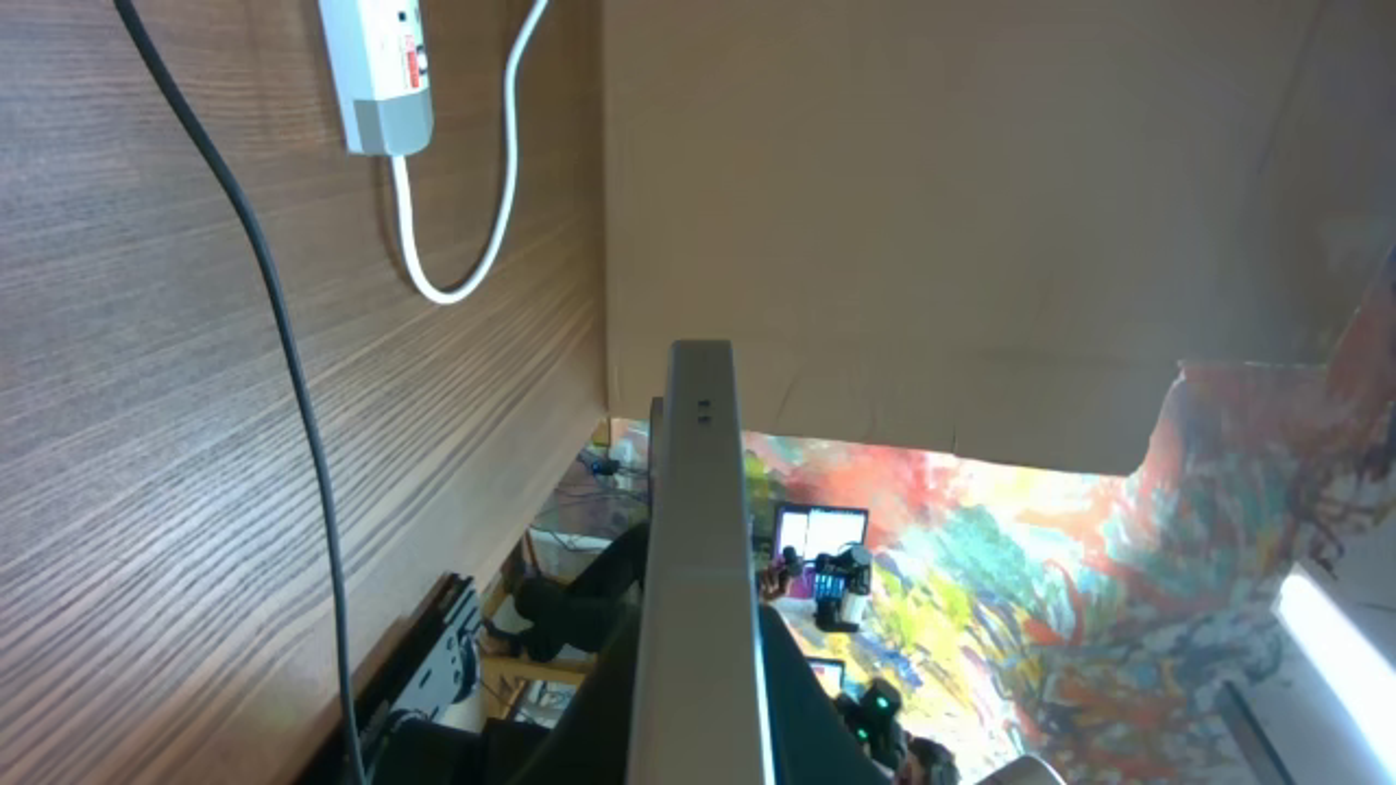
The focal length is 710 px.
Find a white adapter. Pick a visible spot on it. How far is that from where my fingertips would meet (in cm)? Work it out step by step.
Where the fingertips would meet: at (692, 645), depth ≈ 9.5 cm
White adapter: at (376, 42), depth ≈ 36.6 cm
Ahead = object depth − fingertip depth = 36.6 − 9.5 = 27.1 cm
Right of the fingertips ≈ -16.8 cm
Down from the fingertips ≈ -21.8 cm
Straight-line distance = √(ahead² + right² + down²) = √(27.1² + (-16.8)² + (-21.8)²) = 38.6 cm
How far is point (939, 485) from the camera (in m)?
2.558
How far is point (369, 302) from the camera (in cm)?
42.5
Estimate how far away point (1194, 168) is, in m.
0.666
